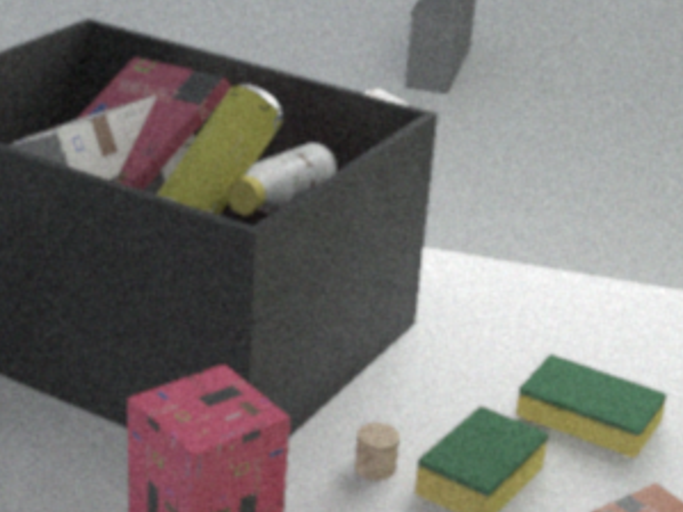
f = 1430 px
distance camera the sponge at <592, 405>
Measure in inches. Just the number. 48.4
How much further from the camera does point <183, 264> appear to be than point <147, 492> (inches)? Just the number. 8.2
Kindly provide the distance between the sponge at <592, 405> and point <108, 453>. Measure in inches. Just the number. 16.1
